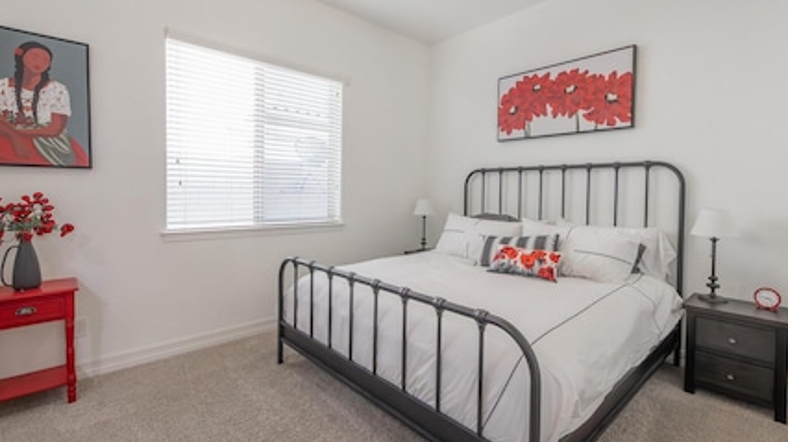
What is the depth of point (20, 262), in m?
2.094
